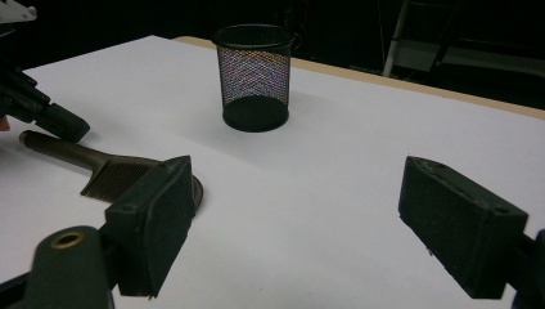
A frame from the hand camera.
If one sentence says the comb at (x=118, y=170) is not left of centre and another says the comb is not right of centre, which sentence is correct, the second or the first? the second
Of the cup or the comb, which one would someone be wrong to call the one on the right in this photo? the comb
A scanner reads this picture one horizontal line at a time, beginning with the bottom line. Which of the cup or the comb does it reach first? the comb
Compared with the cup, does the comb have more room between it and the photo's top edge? yes
